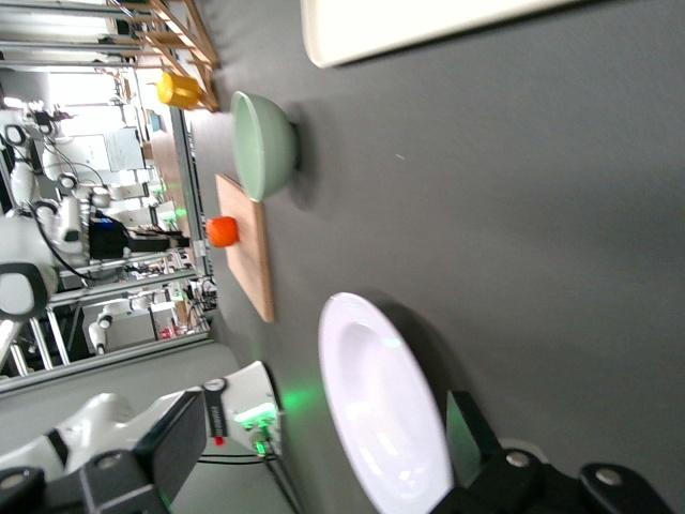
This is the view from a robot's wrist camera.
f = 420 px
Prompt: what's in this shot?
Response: A sideways view of a grey tabletop with a few dishes and a wooden board with an orange item, plus white robot arms in a lab behind.

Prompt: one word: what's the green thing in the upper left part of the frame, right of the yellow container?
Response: Bowl

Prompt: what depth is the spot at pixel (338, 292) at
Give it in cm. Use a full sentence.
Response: The spot at pixel (338, 292) lies at roughly 49.0 cm from the camera.

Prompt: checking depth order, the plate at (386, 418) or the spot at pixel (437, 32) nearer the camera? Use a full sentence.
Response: Out of the plate at (386, 418) and the spot at pixel (437, 32), closest to the camera is the spot at pixel (437, 32).

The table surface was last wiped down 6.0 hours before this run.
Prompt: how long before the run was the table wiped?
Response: 6.0 hours

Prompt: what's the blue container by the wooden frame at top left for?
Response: The container by the wooden frame is yellow, not blue, and its use isn't clear.

